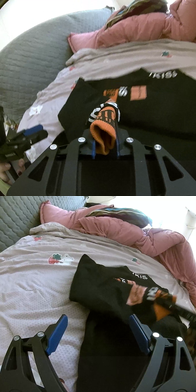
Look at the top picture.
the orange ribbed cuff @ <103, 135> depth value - 92 millimeters
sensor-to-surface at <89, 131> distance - 95 millimeters
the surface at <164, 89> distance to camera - 191 millimeters
